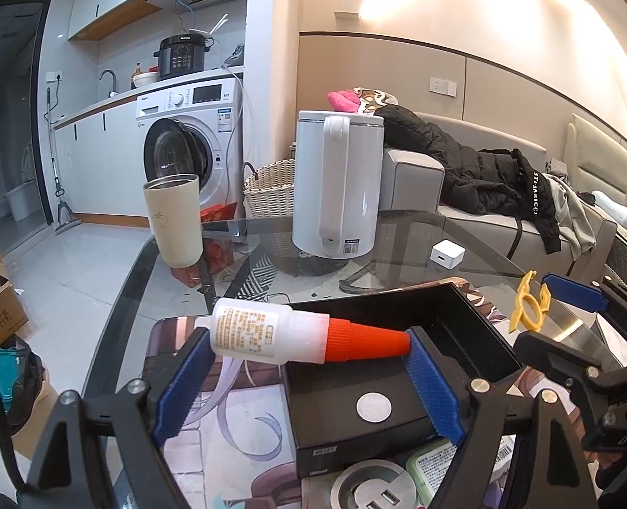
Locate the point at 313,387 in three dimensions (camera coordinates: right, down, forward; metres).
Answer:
(0.001, 0.116, 0.216)

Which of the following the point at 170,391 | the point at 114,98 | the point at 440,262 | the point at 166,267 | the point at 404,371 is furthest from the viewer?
the point at 114,98

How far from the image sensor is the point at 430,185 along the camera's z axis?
0.86 m

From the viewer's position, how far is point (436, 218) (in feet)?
2.04

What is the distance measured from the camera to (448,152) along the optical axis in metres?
1.03

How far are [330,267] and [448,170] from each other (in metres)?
0.84

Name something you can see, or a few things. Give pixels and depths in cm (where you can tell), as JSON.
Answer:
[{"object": "black jacket", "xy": [479, 170], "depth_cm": 103.2}, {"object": "bottle", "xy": [293, 336], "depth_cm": 10.1}, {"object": "box", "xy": [399, 360]}]

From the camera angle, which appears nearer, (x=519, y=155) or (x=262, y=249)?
(x=262, y=249)

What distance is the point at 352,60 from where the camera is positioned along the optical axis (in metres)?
1.29

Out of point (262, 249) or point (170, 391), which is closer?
point (170, 391)

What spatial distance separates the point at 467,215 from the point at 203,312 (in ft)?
3.20

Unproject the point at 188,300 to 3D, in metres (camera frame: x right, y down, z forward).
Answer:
(-0.159, 0.059, 0.316)

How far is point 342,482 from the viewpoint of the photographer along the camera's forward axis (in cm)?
13.1

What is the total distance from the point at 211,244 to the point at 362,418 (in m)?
0.37

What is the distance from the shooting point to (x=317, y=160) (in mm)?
353

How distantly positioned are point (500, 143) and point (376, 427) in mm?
1731

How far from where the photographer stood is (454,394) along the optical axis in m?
0.07

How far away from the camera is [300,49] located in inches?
51.17
